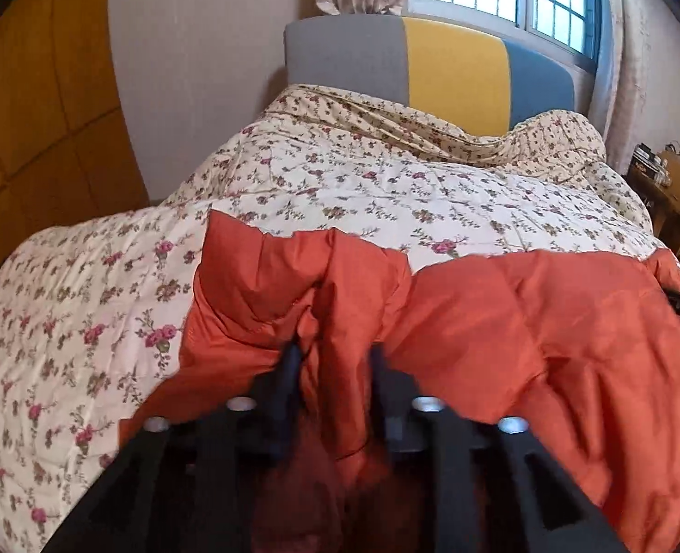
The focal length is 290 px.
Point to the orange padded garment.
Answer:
(511, 324)

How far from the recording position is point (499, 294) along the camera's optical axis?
0.147 metres

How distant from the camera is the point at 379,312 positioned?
0.409 ft

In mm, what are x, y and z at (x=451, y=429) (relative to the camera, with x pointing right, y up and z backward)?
(30, -40, -63)

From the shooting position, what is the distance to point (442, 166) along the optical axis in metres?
0.552

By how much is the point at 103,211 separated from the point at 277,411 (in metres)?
1.476

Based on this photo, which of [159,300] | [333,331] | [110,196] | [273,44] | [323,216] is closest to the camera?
[333,331]

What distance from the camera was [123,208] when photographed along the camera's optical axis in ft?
3.757

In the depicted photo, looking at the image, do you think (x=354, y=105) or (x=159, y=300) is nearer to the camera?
(x=159, y=300)

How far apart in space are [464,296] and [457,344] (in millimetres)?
33

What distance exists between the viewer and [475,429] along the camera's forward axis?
0.066 m

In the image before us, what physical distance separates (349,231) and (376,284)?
0.171 m

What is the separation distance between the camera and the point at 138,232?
0.304m

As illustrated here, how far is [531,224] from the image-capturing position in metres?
0.323

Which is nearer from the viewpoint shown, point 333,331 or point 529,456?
point 529,456

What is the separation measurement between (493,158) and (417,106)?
29.7cm

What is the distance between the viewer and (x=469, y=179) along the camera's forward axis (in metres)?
0.507

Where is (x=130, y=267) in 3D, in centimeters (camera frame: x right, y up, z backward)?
(-23.7, 1.1, -25.8)
